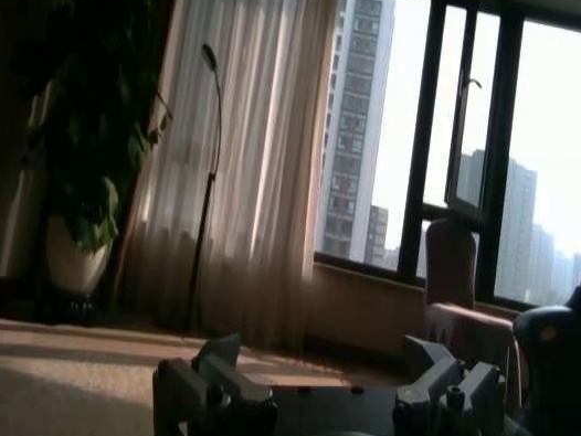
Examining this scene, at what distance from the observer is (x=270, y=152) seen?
8.460 ft

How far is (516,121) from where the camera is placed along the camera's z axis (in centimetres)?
274.0

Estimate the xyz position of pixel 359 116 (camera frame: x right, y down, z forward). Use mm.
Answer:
(535, -593, 2785)

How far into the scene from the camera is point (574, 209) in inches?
103.03

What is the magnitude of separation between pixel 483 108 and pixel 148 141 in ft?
7.96

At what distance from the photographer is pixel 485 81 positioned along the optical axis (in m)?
2.74

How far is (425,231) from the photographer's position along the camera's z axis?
8.842 feet

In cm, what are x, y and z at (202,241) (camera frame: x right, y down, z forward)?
(-59.2, 11.8, 242.5)

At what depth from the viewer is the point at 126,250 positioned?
252.4 cm

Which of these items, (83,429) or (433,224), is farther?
(433,224)

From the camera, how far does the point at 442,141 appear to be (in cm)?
276.6

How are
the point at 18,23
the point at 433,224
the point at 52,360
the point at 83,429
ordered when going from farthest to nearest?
the point at 433,224 → the point at 18,23 → the point at 52,360 → the point at 83,429

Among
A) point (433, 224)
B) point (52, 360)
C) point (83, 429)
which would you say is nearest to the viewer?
point (83, 429)

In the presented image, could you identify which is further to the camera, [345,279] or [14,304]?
[345,279]

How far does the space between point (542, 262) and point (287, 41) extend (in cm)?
227.8

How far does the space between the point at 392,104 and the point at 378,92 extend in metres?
0.13

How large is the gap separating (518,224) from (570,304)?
3.367 feet

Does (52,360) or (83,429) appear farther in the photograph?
(52,360)

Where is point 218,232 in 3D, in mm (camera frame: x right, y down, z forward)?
(-516, 78, 2559)

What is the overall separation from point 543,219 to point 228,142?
2416 millimetres

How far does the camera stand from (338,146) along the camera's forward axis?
276.4cm

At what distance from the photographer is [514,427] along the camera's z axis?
162.4 cm

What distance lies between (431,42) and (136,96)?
220.1cm
